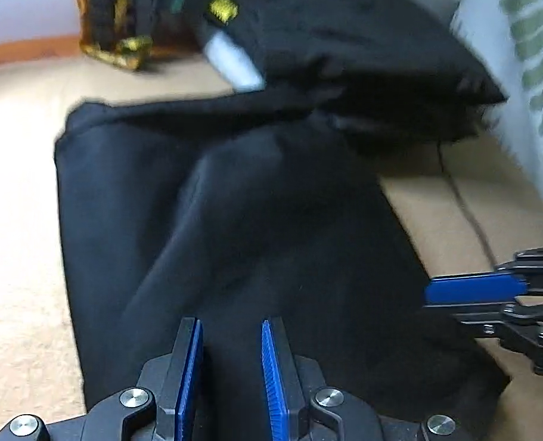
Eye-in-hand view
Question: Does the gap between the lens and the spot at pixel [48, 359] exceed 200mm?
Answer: No

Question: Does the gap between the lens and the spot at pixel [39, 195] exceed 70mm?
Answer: Yes

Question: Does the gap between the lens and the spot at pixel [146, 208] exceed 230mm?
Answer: No

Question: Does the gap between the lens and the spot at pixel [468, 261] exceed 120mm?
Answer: Yes

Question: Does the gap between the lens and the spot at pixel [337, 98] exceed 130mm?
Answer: Yes

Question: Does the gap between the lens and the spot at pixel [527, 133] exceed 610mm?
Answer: No

